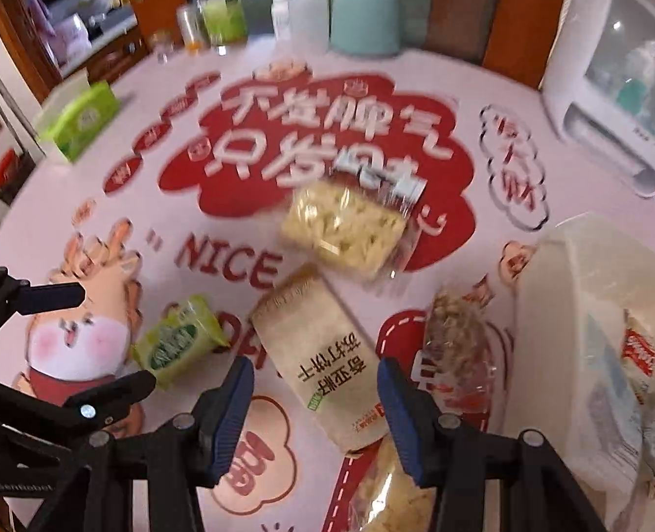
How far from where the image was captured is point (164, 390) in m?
0.18

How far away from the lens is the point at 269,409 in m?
0.18

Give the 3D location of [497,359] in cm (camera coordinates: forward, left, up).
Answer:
(18.7, -12.7, -6.7)

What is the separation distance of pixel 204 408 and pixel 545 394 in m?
0.17

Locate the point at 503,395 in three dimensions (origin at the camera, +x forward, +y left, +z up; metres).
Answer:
(0.175, -0.129, -0.091)

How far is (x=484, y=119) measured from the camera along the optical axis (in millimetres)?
313

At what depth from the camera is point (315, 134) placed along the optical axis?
11.46 inches

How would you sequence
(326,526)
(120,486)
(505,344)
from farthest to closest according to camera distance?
(505,344), (326,526), (120,486)

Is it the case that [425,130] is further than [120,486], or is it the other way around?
[425,130]

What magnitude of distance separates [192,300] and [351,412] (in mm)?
132

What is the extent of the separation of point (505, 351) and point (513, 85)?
46.1 centimetres

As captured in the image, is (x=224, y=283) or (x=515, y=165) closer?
(x=224, y=283)

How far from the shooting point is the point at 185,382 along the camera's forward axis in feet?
0.60

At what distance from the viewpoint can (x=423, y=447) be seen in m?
0.07

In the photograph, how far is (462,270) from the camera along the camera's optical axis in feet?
0.72

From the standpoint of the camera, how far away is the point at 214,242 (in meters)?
0.23

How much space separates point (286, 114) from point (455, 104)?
217 mm

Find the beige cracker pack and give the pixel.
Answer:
(322, 365)
